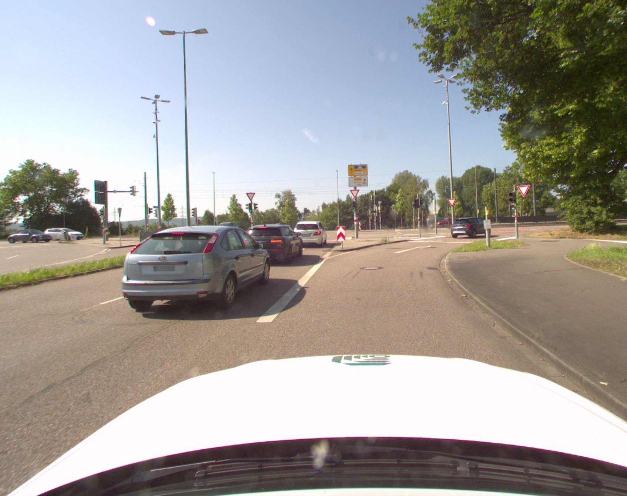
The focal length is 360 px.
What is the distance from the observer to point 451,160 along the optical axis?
3105cm

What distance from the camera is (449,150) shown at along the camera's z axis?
3099cm

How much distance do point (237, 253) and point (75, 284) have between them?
5607mm

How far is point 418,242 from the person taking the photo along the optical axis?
22.6 meters

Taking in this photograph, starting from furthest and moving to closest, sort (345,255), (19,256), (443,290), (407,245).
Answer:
(19,256) → (407,245) → (345,255) → (443,290)

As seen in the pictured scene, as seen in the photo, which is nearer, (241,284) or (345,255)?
(241,284)

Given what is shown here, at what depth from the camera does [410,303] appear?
6.46 meters

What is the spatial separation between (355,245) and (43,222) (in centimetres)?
7436

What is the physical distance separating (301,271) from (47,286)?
642cm

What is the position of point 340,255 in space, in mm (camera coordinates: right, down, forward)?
(1321, 320, 16124)

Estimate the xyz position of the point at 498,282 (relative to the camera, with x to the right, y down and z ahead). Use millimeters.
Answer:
(3937, 719, 7262)

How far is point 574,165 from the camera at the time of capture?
2215 centimetres

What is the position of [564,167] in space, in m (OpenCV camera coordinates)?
(17.61, -5.50, 22.80)

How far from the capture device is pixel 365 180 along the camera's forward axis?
29912 mm

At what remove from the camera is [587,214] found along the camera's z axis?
21773 mm

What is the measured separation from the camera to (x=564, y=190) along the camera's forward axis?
24135 millimetres

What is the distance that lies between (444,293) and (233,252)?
14.0ft

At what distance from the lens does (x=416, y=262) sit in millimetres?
12417

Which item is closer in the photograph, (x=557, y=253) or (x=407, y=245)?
(x=557, y=253)

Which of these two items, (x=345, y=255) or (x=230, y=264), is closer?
(x=230, y=264)

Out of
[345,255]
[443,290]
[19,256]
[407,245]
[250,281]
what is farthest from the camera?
[19,256]

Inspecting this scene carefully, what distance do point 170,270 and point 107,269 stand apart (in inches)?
322

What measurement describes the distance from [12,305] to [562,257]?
44.8 ft
